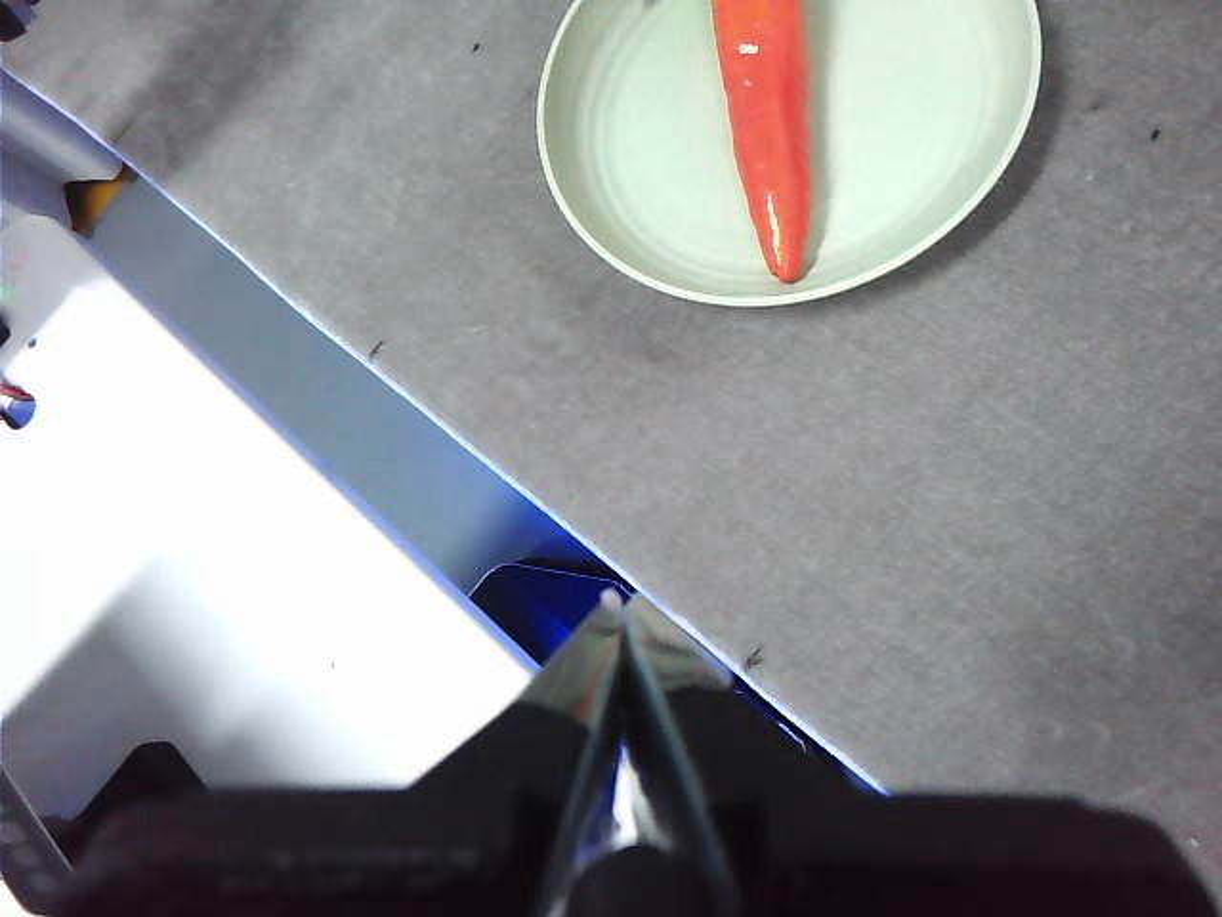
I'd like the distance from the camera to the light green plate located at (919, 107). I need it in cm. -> 34.6 cm
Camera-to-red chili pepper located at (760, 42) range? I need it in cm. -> 33.6 cm
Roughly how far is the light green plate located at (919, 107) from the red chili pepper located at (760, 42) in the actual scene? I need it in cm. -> 6.9 cm
